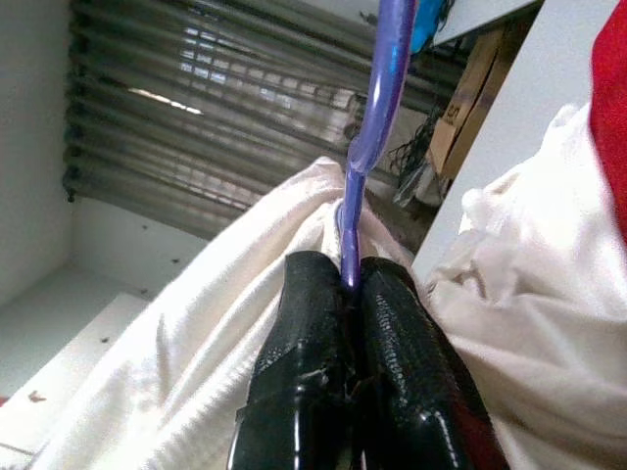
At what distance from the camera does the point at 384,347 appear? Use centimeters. 6.6
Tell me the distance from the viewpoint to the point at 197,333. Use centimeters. 11.2
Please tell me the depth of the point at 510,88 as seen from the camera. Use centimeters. 49.6
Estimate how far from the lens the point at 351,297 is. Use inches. 3.2
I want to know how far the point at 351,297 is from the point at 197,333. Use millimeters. 54
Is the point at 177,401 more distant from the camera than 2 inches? yep
